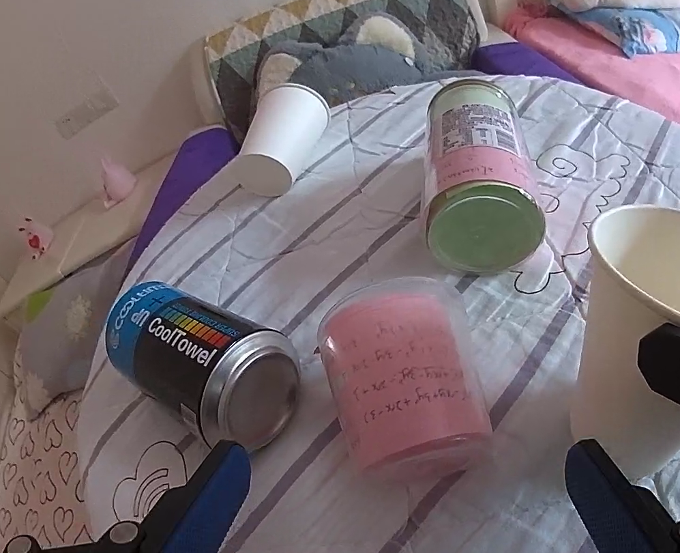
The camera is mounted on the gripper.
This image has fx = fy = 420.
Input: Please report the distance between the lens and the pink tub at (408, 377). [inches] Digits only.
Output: 5.6
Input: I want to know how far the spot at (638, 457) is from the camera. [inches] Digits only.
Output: 4.3
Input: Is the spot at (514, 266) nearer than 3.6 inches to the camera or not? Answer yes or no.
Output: no
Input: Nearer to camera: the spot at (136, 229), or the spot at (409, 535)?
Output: spot at (409, 535)
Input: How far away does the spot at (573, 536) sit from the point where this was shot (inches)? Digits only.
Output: 4.8
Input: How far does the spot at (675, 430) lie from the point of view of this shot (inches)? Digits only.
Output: 3.6
